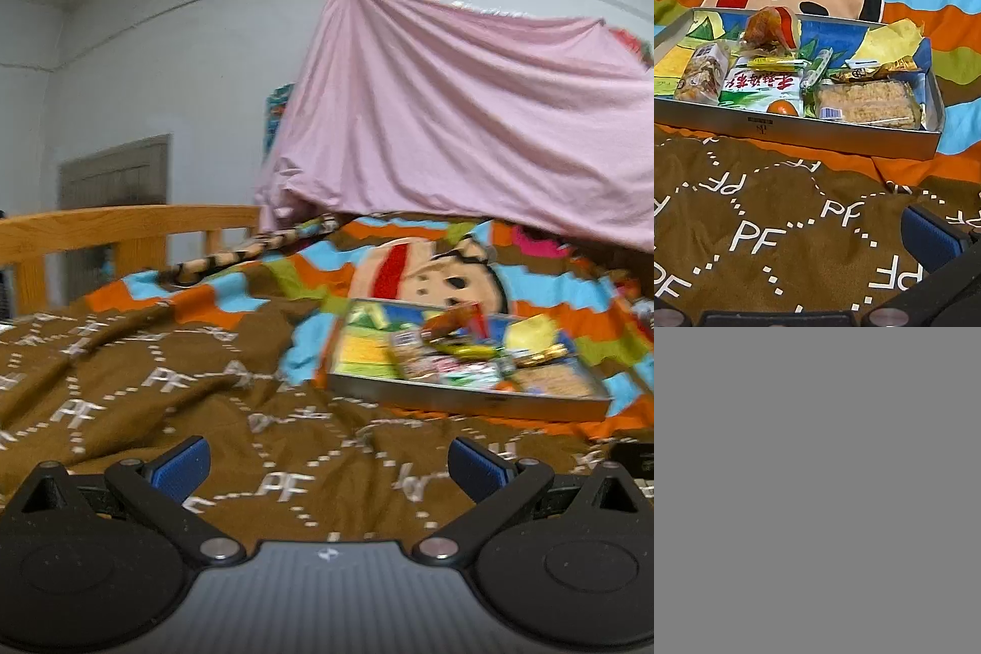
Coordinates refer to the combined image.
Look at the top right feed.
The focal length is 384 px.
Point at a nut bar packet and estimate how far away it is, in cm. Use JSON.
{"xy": [702, 74], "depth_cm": 39.8}
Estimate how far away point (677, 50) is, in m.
0.527
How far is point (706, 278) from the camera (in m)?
0.219
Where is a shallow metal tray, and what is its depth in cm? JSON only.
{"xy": [773, 124], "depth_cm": 35.2}
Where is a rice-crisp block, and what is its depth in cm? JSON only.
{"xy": [865, 103], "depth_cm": 37.7}
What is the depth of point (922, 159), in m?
0.333
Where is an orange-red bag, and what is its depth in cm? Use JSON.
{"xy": [770, 30], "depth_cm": 44.3}
